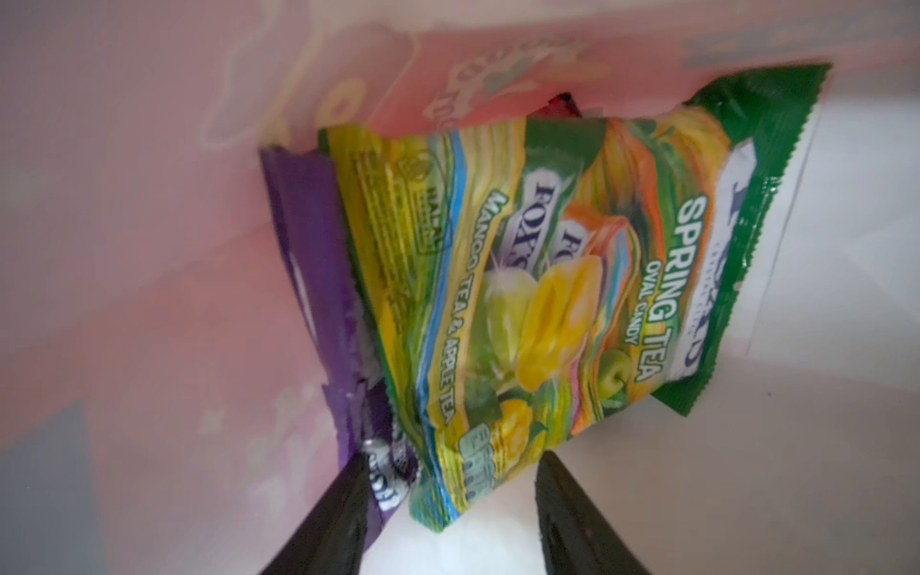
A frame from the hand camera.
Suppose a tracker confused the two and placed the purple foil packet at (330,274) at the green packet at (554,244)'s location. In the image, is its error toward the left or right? right
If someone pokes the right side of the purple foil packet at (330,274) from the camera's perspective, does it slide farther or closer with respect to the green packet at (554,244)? farther
